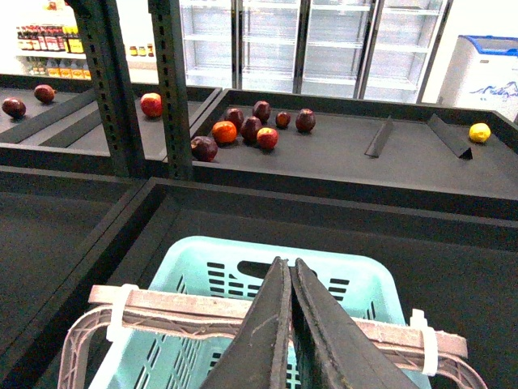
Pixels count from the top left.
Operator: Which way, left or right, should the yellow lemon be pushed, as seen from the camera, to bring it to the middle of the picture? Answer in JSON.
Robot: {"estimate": "left"}
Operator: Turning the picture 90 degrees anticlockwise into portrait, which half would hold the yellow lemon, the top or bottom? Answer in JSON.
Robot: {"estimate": "top"}
